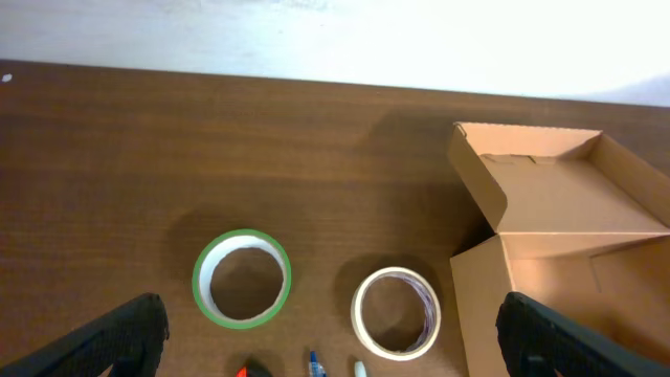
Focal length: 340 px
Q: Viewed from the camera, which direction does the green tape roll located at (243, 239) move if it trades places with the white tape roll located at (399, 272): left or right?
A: Right
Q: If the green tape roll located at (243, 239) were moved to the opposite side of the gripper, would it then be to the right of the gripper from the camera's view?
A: Yes
